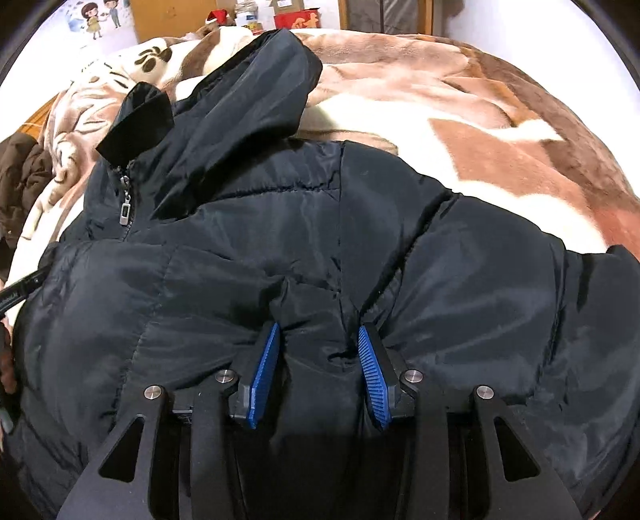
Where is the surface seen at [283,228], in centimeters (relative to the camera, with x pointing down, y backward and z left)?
(-1.8, -11.2, 1.6)

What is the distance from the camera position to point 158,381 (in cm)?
8.5

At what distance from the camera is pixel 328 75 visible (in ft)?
0.97

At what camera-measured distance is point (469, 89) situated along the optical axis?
256 millimetres

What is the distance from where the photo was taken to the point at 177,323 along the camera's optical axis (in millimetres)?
101

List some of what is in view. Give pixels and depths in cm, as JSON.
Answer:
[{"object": "hood", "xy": [256, 92], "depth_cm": 12.8}]

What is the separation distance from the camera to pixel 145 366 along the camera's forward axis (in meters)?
0.09

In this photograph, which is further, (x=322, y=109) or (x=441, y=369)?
(x=322, y=109)

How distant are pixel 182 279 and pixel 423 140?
0.22m

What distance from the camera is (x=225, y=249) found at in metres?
0.11

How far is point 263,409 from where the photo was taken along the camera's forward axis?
0.210 feet

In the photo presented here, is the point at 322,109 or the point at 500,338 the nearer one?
the point at 500,338

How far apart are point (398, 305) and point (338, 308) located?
0.94 inches

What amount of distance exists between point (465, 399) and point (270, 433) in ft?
0.22

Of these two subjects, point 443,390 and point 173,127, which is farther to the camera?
point 173,127

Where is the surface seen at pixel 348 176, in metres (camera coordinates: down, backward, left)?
(-0.047, -0.117, -0.015)

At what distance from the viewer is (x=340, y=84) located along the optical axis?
27.8 centimetres

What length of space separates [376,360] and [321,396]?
25mm
